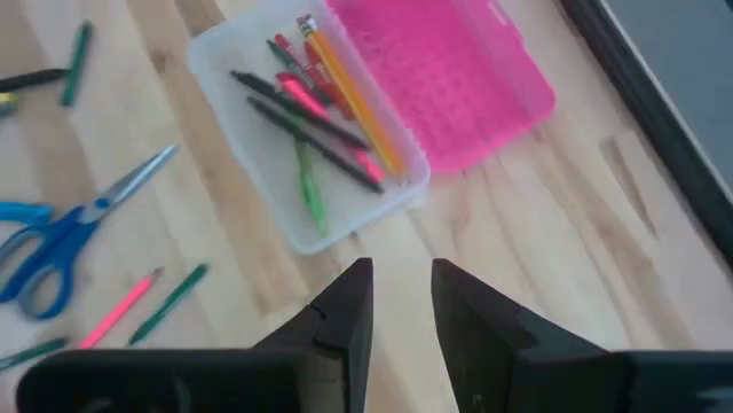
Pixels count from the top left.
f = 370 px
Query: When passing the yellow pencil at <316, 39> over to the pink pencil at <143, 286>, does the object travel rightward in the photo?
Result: no
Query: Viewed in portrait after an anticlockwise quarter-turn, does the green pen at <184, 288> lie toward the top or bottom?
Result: bottom
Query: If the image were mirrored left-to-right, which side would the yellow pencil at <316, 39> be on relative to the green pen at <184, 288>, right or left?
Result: left
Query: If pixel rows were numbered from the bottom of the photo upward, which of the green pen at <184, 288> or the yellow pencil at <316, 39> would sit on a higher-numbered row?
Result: the yellow pencil
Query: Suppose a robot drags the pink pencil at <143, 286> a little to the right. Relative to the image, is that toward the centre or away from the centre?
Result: toward the centre
